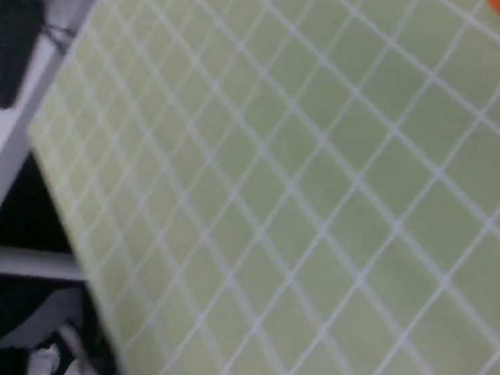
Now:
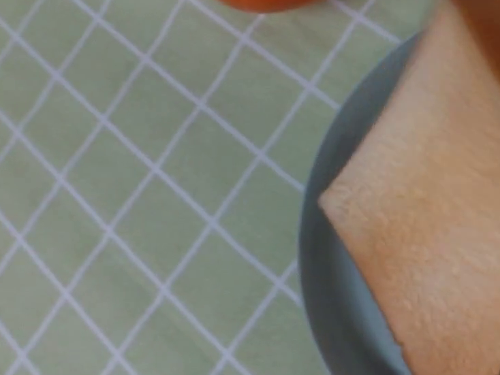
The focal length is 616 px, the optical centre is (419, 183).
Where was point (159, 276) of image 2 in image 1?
[441, 270]
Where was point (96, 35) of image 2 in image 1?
[389, 56]
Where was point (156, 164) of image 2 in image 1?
[439, 168]
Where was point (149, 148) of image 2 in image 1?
[433, 154]
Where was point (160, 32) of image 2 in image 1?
[445, 52]
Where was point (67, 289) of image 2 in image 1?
[362, 275]
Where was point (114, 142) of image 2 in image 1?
[403, 149]
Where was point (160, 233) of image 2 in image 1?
[441, 230]
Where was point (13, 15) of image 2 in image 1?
[321, 42]
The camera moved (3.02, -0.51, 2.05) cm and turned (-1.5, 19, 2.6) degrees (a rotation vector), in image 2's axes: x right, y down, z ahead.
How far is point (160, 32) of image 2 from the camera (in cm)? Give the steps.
Match in image 1: (445, 52)
Lens distortion: small
Without the rotation = (445, 52) rotated by (1.5, -19, -2.6) degrees = (228, 32)
Parallax in x = 228 - 160 = 68 px
Pixels from centre = 228 - 419 = -191 px
Depth = (focal length · move right - pixels from centre · move ahead) / parallax = (616 · 3.02 - (-191) · 2.05) / 68 = (1860.32 - (-391.55)) / 68 = 2251.87 / 68 = 33.1 cm
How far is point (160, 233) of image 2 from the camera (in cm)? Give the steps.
Match in image 1: (441, 230)
Lens distortion: small
Without the rotation = (441, 230) rotated by (1.5, -19, -2.6) degrees = (233, 219)
Parallax in x = 233 - 160 = 73 px
Pixels from centre = 233 - 419 = -186 px
Depth = (focal length · move right - pixels from centre · move ahead) / parallax = (616 · 3.02 - (-186) · 2.05) / 73 = (1860.32 - (-381.3)) / 73 = 2241.62 / 73 = 30.7 cm
